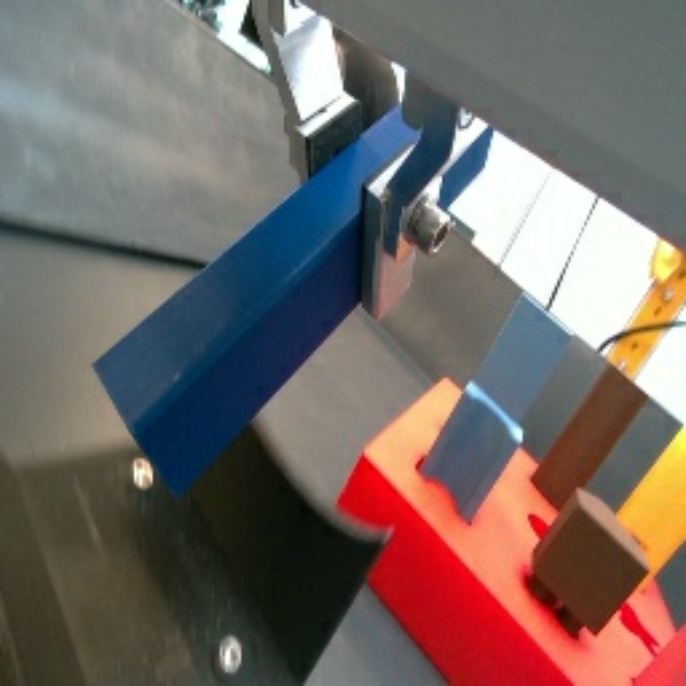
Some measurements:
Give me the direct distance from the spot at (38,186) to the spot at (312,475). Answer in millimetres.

249 millimeters

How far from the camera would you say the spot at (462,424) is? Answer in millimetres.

253 millimeters

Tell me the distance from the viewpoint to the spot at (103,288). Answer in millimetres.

301 millimeters

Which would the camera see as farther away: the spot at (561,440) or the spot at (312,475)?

the spot at (561,440)

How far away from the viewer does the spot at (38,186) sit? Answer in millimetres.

297 millimeters

